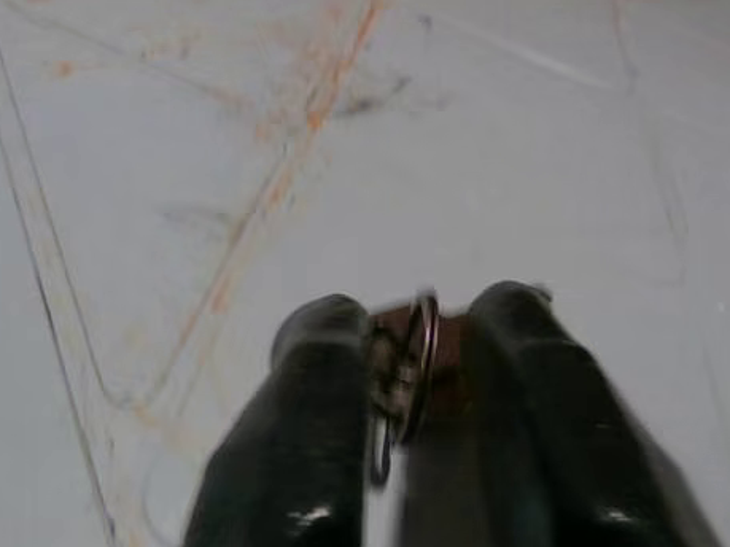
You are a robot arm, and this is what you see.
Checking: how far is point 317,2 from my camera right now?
235 millimeters.
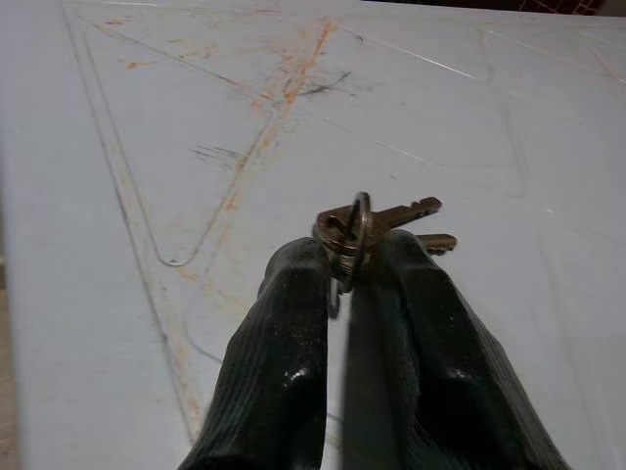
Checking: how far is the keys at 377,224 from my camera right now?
133 millimeters.
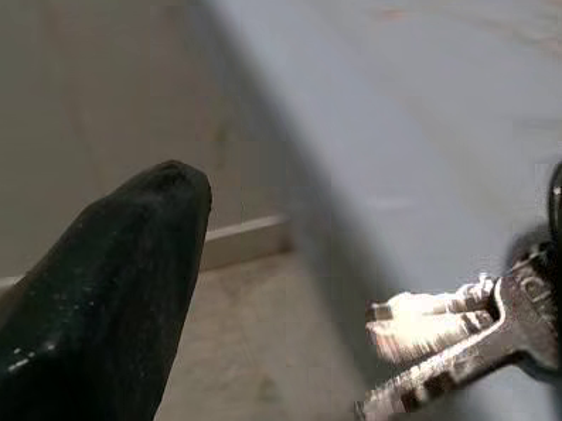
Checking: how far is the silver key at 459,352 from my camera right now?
87 millimeters.
